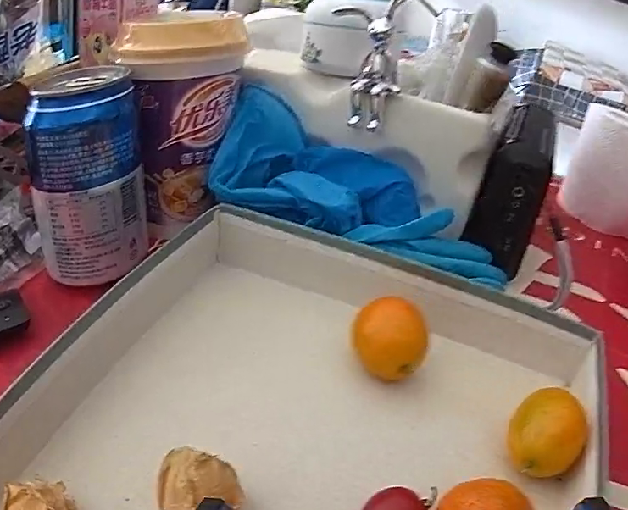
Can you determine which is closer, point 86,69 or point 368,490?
point 368,490

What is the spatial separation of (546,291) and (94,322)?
0.265 metres

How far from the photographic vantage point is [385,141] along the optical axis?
296mm

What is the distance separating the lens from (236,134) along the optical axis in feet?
0.990

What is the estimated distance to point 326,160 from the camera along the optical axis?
0.306m

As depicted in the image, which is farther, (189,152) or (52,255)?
(189,152)

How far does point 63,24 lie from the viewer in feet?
6.821

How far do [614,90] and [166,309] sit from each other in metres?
1.517

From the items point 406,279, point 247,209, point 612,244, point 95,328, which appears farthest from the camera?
point 612,244

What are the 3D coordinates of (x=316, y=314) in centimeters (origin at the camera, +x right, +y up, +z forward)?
(0.1, -3.0, 26.1)

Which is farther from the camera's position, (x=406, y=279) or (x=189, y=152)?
(x=189, y=152)

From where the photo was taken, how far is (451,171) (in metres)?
0.288

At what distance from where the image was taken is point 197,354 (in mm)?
231

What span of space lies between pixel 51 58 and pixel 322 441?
17.25 inches

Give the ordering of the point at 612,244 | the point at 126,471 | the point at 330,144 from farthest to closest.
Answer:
1. the point at 612,244
2. the point at 330,144
3. the point at 126,471

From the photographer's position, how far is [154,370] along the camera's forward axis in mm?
221

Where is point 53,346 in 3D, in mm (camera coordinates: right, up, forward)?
(-101, -29, 182)

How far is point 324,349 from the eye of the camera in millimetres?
240

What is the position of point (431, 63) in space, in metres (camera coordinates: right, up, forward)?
(0.062, 0.111, 0.278)

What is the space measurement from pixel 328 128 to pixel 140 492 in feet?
0.728

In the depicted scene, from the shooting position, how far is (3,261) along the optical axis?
0.903 ft

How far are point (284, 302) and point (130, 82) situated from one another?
14.3 centimetres

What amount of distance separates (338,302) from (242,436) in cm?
9.8
